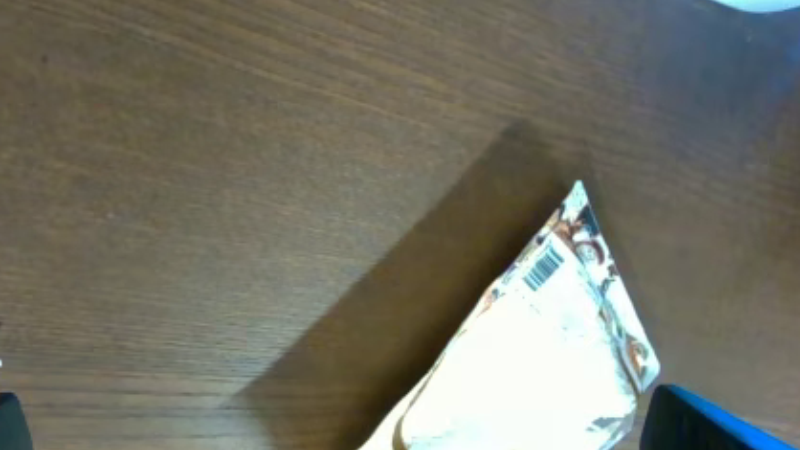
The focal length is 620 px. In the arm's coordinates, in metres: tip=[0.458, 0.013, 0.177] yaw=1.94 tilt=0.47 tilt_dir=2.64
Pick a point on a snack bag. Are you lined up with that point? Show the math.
Snack bag: pixel (519, 410)
Spot straight below the gripper: (182, 215)
Error right in the image ≈ 0.164 m
Error up in the image ≈ -0.108 m
Image right, in the arm's axes = (cos(yaw), sin(yaw)) = (cos(1.94), sin(1.94)) = (-0.361, 0.933)
Image up, in the arm's axes = (-sin(yaw), cos(yaw)) = (-0.933, -0.361)
Move = error right × image right + error up × image up = 0.164 × (-0.361, 0.933) + (-0.108) × (-0.933, -0.361) = (0.042, 0.192) m
Goal = tip + move = (0.458, 0.013) + (0.042, 0.192) = (0.500, 0.205) m
Length of the move = √(0.042² + 0.192²) = 0.197 m
Lined up (within 0.02 m)? 0.197 ≥ 0.02, so no
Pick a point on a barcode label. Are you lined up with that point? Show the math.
Barcode label: pixel (550, 263)
Spot straight below the gripper: (182, 215)
Error right in the image ≈ 0.181 m
Error up in the image ≈ -0.033 m
Image right, in the arm's axes = (cos(yaw), sin(yaw)) = (cos(1.94), sin(1.94)) = (-0.361, 0.933)
Image up, in the arm's axes = (-sin(yaw), cos(yaw)) = (-0.933, -0.361)
Move = error right × image right + error up × image up = 0.181 × (-0.361, 0.933) + (-0.033) × (-0.933, -0.361) = (-0.035, 0.181) m
Goal = tip + move = (0.458, 0.013) + (-0.035, 0.181) = (0.423, 0.194) m
Length of the move = √((-0.035)² + 0.181²) = 0.184 m
Lined up (within 0.02 m)? 0.184 ≥ 0.02, so no
